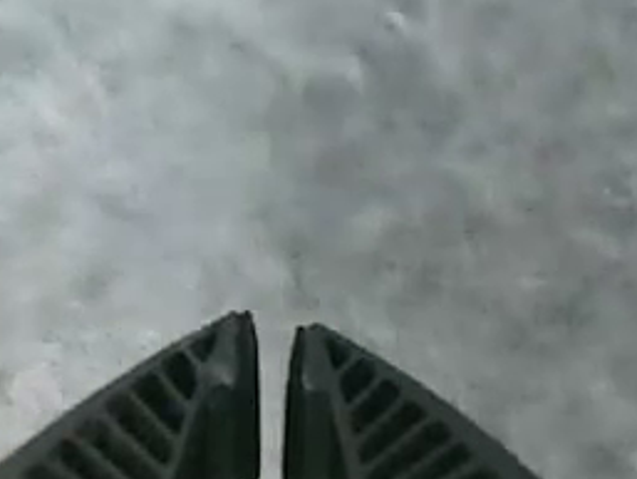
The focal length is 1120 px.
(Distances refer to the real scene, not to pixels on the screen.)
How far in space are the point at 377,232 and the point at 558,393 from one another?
0.108ft

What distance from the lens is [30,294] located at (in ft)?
0.573

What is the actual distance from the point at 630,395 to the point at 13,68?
0.341 ft

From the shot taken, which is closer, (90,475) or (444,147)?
(90,475)

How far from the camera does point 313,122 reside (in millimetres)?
163

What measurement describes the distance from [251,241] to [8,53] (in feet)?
0.164

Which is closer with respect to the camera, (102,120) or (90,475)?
(90,475)

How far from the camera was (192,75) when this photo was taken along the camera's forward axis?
168mm

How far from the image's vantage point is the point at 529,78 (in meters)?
0.155

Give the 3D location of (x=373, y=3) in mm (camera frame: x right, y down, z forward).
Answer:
(8, -34, 161)

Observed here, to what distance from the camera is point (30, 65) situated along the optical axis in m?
0.175

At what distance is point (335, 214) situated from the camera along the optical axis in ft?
0.532

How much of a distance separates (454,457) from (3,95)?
0.102 metres

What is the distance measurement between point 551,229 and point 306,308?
0.120 feet

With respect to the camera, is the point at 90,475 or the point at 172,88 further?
the point at 172,88

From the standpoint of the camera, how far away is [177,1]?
16.8 cm

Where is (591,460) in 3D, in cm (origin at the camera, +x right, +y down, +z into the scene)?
(3.6, 2.9, 15.3)

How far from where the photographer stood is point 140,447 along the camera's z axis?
0.110 meters

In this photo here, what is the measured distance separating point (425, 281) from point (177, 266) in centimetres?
3.7

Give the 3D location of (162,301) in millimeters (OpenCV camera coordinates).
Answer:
(-23, 9, 169)

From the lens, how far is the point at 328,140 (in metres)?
0.162
